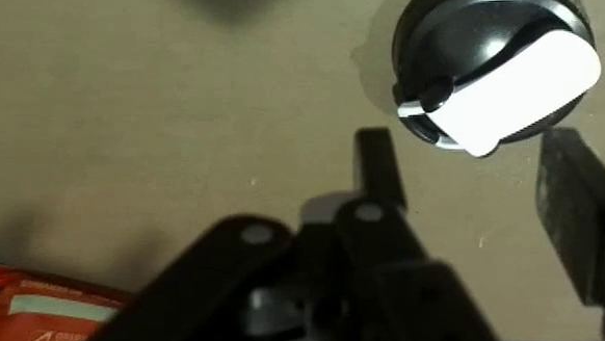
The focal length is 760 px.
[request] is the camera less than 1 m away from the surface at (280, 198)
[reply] Yep
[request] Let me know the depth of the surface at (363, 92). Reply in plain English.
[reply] The surface at (363, 92) sits about 0.396 m away.
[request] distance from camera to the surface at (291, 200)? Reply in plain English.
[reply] Around 0.453 m.
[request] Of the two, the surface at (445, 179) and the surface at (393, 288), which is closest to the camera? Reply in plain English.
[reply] Looks like the surface at (393, 288).
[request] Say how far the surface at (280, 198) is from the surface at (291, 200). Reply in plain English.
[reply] It's about 0.007 m.
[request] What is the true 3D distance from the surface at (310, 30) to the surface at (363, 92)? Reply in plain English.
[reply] approx 0.045 m
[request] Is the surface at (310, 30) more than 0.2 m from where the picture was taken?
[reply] Yep
